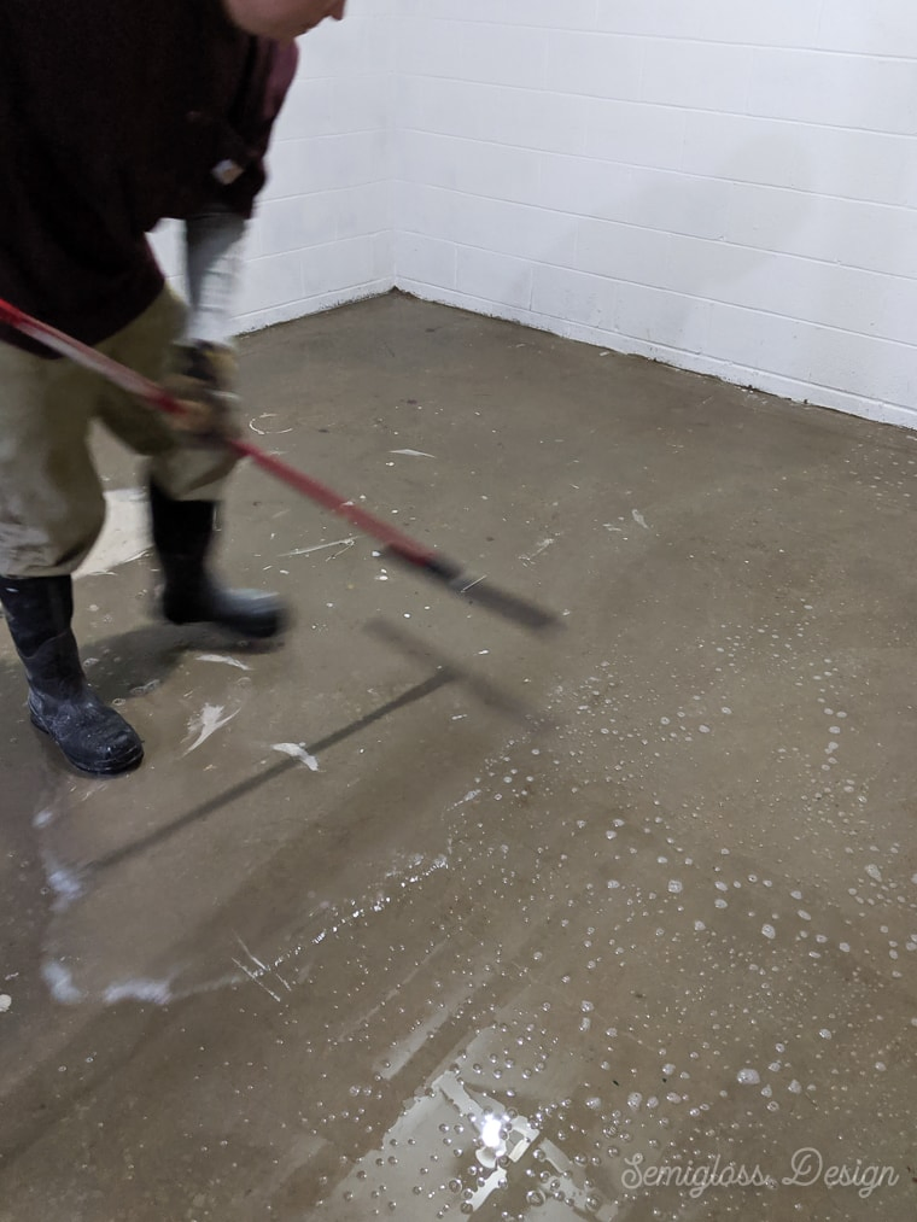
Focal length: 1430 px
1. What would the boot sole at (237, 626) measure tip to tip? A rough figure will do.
0.3 m
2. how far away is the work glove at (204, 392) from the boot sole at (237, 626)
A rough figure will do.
0.7 m
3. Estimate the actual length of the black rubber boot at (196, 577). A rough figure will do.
0.4 m
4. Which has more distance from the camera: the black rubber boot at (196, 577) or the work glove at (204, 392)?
the black rubber boot
